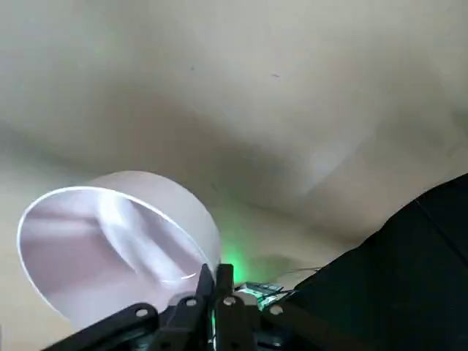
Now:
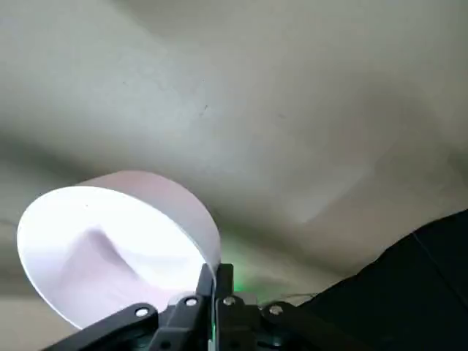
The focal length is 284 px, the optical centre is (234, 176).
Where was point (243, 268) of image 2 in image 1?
[246, 245]
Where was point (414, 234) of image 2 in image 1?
[417, 201]
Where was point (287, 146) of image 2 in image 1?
[286, 111]
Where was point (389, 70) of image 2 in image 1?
[392, 19]
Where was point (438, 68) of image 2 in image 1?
[444, 14]
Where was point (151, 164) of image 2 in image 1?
[144, 137]
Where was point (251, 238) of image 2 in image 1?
[253, 212]
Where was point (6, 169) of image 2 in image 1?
out of view
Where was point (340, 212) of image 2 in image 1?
[343, 180]
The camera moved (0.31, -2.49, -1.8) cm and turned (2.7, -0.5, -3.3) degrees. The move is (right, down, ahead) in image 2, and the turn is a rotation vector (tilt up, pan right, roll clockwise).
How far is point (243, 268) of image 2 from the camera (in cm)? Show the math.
In image 1: (246, 245)
Lens distortion: small
Without the rotation = (246, 245) rotated by (-2.7, 0.5, 3.3) degrees = (244, 260)
Parallax in y = 260 - 268 = -8 px, too small to triangulate
Depth by eye ≈ 64.9 cm
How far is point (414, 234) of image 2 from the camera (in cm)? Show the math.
In image 1: (417, 201)
Lens distortion: small
Without the rotation = (417, 201) rotated by (-2.7, 0.5, 3.3) degrees = (420, 225)
Parallax in y = 225 - 234 = -9 px, too small to triangulate
Depth by eye ≈ 69.5 cm
